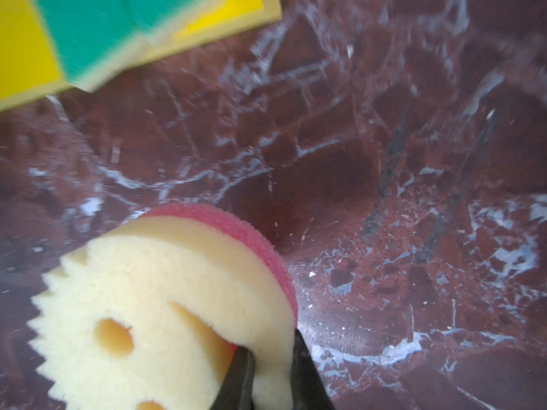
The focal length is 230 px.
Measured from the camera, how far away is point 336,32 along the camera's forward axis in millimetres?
169

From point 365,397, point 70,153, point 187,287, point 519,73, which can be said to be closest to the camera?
point 187,287

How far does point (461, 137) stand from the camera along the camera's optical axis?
16.2 centimetres

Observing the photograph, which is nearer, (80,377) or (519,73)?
(80,377)

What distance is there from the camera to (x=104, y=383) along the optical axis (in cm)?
8.6

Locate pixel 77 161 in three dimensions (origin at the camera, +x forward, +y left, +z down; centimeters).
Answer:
(21.1, 18.3, -3.8)

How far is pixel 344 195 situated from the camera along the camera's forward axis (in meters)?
0.18

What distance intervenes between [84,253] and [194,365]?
0.166 ft

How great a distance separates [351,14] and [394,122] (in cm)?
7.8

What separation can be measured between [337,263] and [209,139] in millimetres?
140

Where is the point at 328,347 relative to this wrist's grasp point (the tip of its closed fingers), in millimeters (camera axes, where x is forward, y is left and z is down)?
(93, -48, 57)

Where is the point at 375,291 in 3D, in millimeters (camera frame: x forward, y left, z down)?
(178, -78, 62)

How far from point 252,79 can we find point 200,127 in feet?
0.18

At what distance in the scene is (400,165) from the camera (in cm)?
16.9

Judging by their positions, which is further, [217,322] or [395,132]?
[395,132]

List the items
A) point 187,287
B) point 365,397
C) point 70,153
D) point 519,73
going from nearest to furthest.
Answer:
point 187,287 → point 519,73 → point 365,397 → point 70,153

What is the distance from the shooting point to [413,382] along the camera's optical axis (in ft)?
0.59

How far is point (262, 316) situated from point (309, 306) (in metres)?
0.13

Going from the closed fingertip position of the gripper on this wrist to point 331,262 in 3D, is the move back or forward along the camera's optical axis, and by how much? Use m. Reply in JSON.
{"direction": "forward", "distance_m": 0.088}

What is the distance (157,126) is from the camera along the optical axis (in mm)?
196

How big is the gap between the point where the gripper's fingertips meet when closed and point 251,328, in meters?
0.03

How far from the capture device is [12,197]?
22.6 centimetres

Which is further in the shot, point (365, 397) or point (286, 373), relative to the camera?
point (365, 397)

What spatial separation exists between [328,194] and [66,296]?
0.16 metres

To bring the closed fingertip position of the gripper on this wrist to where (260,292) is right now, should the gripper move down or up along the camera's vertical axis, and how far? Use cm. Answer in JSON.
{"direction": "up", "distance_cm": 2.6}

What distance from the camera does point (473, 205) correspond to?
0.538 ft

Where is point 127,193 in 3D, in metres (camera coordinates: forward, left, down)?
(0.205, 0.132, -0.010)
